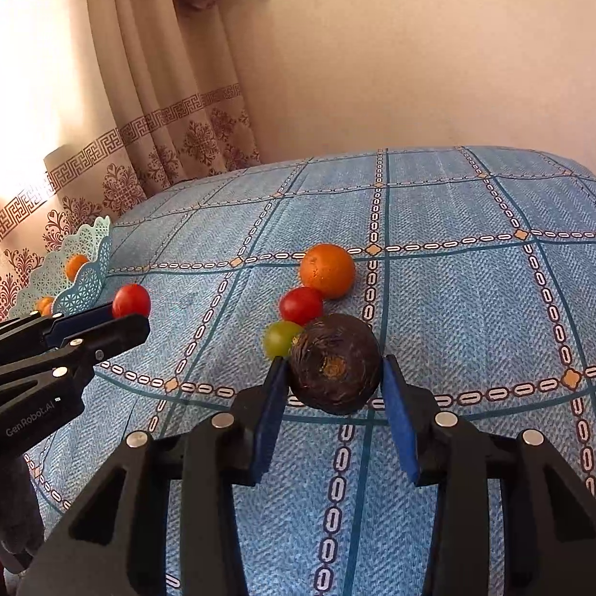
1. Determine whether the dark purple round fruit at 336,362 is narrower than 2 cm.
no
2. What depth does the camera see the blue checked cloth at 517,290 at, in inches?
7 in
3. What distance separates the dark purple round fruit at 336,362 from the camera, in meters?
0.11 m
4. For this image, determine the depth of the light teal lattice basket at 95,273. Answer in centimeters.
24 cm
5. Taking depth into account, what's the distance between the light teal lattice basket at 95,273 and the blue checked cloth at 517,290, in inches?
15 in
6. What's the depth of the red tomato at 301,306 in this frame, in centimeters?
18 cm
